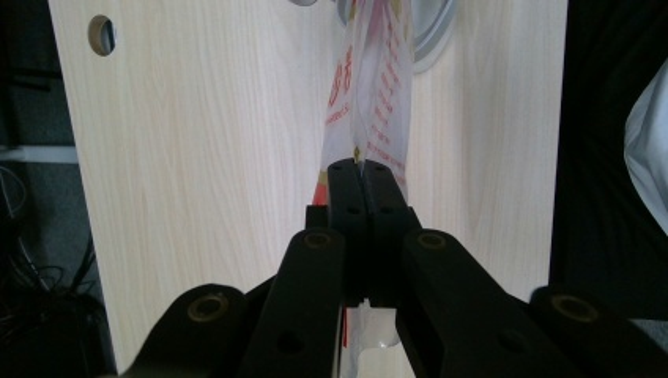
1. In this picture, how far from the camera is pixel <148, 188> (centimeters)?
Close to 45.7cm.
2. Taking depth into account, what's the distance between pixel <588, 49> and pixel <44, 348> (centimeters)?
Just about 171.2cm.
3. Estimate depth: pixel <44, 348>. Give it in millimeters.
Depth: 1213mm.
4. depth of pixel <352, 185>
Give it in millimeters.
It's 105mm away.
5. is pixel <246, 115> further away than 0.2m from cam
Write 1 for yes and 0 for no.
1
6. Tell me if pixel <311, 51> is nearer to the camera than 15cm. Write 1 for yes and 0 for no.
0
